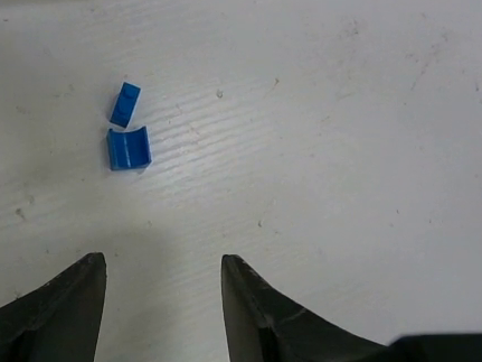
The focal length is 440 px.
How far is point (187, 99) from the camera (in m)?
0.202
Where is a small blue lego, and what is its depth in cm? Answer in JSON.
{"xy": [130, 152], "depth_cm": 18.4}
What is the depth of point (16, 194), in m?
0.173
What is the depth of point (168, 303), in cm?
18.4
